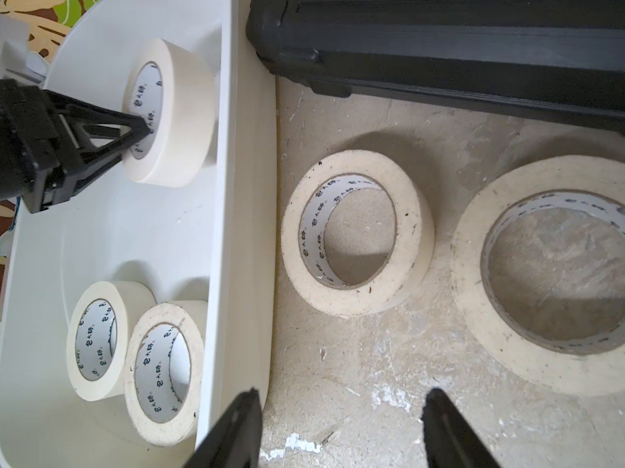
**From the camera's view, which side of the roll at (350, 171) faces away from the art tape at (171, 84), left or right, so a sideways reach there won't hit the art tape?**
right

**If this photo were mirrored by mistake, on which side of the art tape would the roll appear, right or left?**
left

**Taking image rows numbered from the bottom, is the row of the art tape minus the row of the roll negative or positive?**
positive

